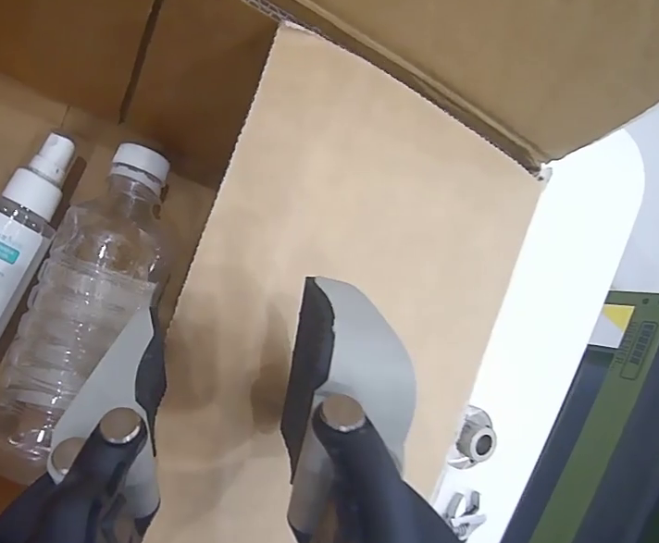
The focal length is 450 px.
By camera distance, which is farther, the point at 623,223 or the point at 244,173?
the point at 623,223

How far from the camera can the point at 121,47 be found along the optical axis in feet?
0.57

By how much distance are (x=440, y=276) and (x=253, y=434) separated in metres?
0.09

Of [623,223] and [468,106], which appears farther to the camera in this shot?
[623,223]

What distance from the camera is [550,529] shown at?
772 millimetres

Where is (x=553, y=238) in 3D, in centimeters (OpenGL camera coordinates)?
(20.2, 3.0, -45.2)

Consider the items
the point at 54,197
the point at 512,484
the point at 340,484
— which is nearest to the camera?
the point at 340,484

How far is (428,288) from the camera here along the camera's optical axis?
16.5 centimetres

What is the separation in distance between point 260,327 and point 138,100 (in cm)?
14.9

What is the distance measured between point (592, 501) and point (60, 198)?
899 mm

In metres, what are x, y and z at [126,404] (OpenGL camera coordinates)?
(-0.042, -0.028, -0.085)

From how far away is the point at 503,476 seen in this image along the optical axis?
436mm

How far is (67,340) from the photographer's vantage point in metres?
0.20

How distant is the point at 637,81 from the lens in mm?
151

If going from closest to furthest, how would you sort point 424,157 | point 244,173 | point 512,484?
1. point 244,173
2. point 424,157
3. point 512,484

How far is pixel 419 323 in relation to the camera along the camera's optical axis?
0.16m

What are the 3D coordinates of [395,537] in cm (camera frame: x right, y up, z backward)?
(1.0, -3.9, -6.3)

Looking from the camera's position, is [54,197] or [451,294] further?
[54,197]

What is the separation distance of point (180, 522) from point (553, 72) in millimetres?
181

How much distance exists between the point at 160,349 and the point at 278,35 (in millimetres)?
101

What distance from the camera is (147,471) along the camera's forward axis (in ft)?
0.25

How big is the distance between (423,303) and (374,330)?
0.07 m

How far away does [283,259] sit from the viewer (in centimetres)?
14.1
